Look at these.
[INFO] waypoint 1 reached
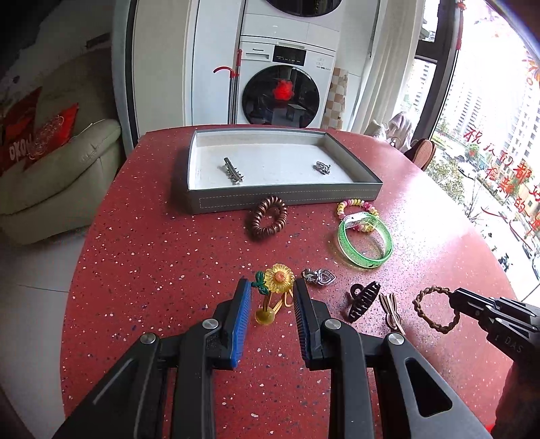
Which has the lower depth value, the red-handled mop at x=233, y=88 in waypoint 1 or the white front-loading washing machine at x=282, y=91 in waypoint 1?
red-handled mop
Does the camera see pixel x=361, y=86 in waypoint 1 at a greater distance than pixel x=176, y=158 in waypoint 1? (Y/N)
Y
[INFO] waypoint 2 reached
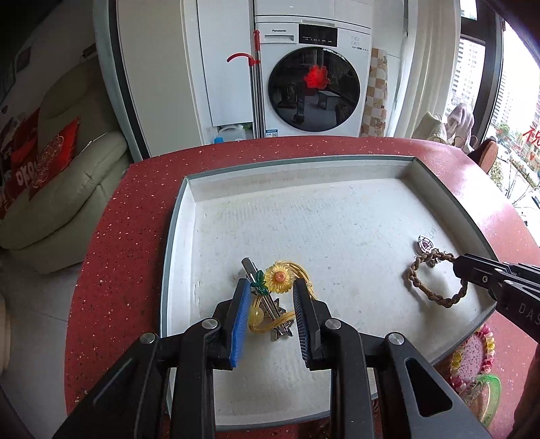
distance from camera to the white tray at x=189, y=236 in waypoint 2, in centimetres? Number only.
18.3
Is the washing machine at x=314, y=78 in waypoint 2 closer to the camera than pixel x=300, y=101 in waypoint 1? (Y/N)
Y
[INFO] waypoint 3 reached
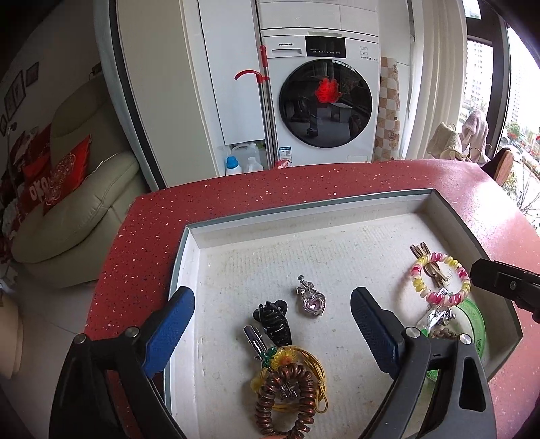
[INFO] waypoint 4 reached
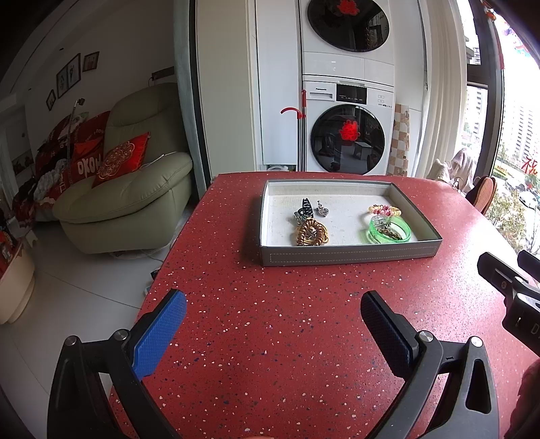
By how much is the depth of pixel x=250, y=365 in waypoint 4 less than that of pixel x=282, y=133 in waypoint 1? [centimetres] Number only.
23.4
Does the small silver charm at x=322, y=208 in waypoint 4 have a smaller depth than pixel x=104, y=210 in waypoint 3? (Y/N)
Y
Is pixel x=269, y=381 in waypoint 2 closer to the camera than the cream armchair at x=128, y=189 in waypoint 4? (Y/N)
Y
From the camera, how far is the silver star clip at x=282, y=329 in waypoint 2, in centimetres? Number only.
12.7
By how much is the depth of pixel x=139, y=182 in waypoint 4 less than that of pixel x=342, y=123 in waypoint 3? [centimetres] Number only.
17.2
